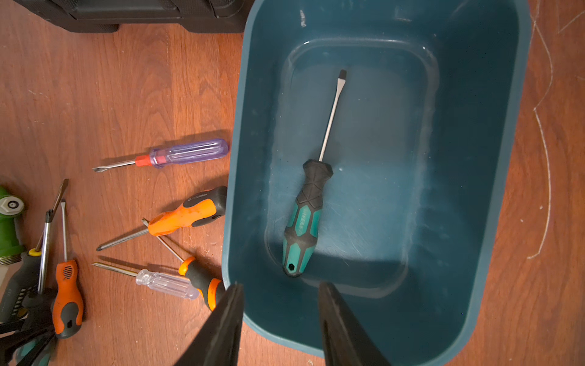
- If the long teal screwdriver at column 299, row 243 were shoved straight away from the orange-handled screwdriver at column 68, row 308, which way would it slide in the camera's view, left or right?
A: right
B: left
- A
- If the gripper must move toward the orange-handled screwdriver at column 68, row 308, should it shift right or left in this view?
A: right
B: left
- B
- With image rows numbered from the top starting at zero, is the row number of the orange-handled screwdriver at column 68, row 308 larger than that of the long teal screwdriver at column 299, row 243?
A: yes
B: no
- A
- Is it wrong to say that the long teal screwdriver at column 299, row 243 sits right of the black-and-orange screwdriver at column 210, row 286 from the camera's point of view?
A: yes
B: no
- B
